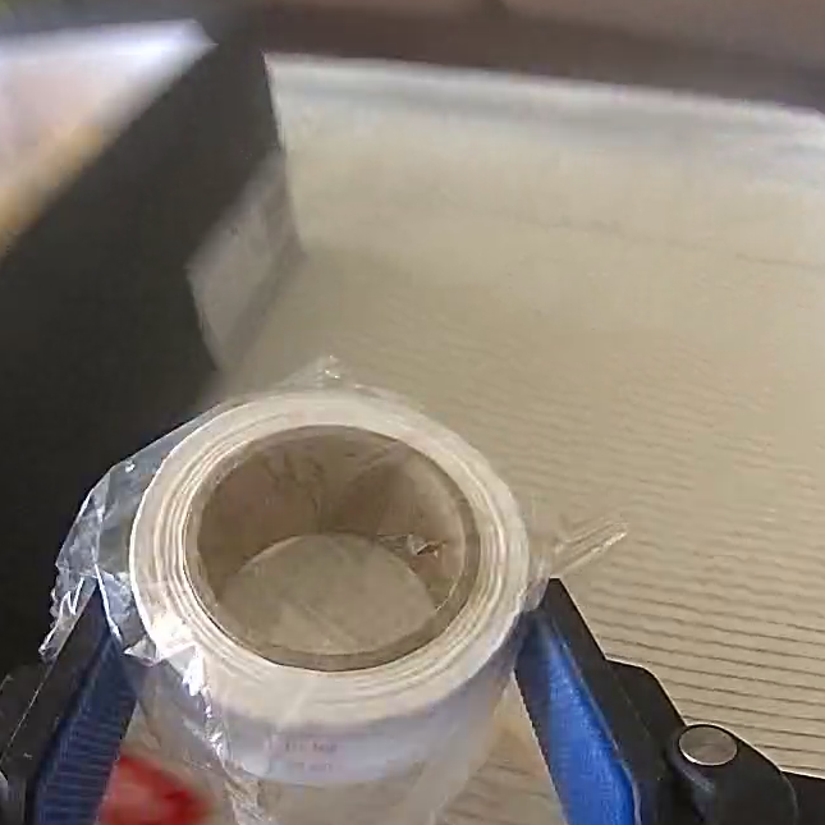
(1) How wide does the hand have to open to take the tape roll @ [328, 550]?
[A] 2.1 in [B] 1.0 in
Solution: A
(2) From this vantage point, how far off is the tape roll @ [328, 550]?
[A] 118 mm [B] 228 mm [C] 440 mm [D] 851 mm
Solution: A
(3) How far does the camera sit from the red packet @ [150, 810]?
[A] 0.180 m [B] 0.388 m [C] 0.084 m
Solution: A
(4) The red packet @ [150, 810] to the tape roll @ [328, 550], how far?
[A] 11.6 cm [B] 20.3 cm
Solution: A
